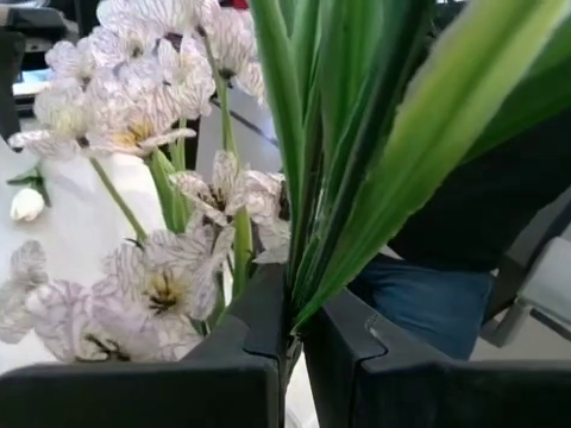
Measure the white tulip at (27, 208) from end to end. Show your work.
True size ≈ 4.2 cm
Edges: (27, 188), (27, 220)
Size in the image = 220 - 188 = 32 px
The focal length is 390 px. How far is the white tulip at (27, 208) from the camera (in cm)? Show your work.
Depth = focal length * true size / size in the image = 390 * 4.2 / 32 = 51.2 cm
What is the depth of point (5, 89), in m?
0.278
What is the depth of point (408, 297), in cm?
82.7
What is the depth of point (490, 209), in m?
0.695
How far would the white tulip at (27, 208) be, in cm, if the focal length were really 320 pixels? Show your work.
Depth = focal length * true size / size in the image = 320 * 4.2 / 32 = 42.0 cm
